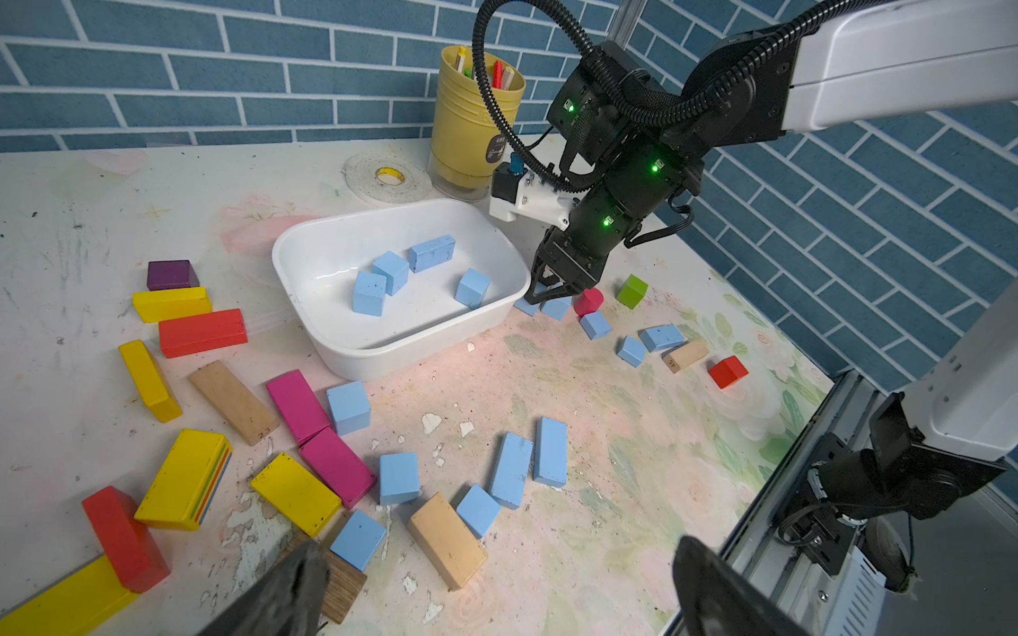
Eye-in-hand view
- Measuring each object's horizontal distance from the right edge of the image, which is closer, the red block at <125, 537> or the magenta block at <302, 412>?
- The magenta block.
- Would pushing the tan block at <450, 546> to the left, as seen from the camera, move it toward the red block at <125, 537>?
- Yes.
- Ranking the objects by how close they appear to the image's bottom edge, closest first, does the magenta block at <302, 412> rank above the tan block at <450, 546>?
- No.
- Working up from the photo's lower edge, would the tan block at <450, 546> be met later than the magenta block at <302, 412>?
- No.
